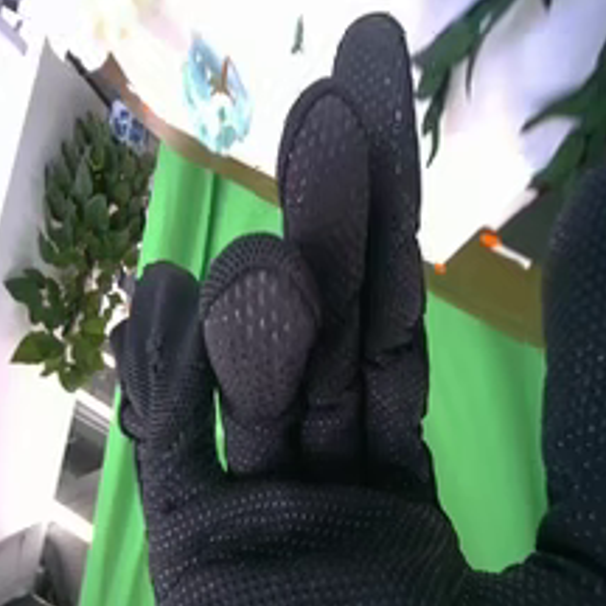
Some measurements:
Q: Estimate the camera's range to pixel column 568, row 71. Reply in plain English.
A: Seen from the camera, pixel column 568, row 71 lies at a depth of 11.6 centimetres.
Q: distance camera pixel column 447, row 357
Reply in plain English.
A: The distance from the camera to pixel column 447, row 357 comes out to 106.1 centimetres.
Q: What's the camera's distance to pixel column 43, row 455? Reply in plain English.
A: The distance between the lens and pixel column 43, row 455 is 275.8 centimetres.
